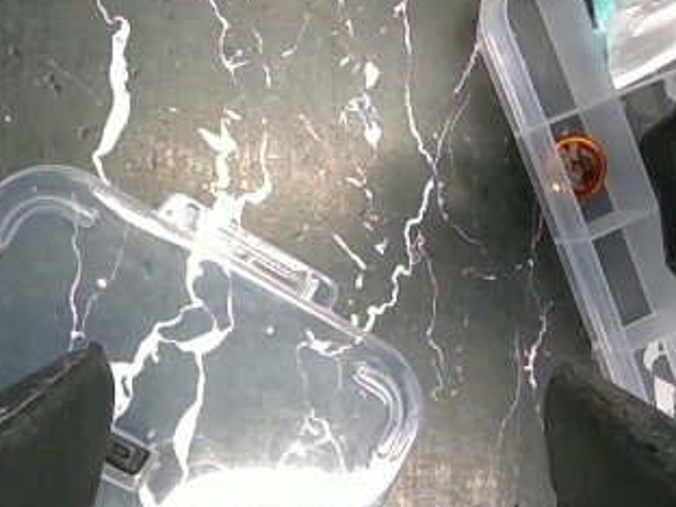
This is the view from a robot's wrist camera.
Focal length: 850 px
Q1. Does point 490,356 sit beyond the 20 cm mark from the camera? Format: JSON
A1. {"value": true}

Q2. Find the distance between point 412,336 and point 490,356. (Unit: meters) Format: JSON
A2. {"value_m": 0.033}

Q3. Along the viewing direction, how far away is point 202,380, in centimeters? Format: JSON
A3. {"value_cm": 30.2}

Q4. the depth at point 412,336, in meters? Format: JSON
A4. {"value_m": 0.321}

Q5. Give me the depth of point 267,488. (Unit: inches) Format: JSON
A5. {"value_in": 12.1}

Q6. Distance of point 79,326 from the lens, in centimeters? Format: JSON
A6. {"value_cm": 29.2}

